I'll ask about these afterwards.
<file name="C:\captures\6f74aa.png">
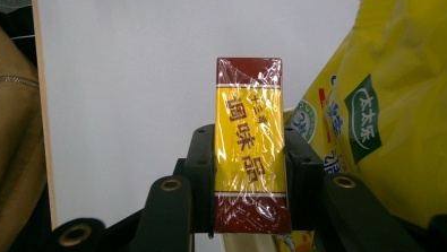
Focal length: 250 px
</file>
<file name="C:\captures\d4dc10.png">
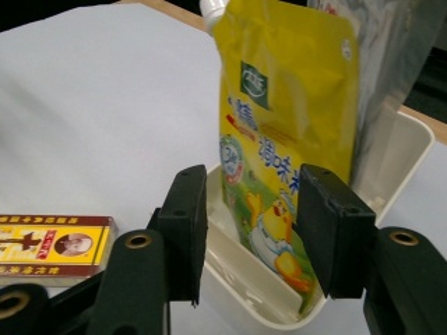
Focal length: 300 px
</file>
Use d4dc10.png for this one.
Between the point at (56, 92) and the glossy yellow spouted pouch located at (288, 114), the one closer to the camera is the glossy yellow spouted pouch located at (288, 114).
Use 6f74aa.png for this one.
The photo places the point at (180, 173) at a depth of 82 millimeters.
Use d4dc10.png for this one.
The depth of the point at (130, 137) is 380 millimeters.
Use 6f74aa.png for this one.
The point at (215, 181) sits 83 millimeters from the camera.
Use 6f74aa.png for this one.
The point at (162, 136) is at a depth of 263 millimeters.
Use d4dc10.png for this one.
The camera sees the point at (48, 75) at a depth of 460 millimeters.
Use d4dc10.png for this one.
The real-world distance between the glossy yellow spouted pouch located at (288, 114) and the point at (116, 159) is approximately 259 millimeters.
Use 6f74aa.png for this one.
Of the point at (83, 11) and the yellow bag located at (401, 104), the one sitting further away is the point at (83, 11).
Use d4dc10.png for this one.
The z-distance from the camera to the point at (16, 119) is 394 millimeters.
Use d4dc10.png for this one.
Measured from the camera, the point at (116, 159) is 355 millimeters away.
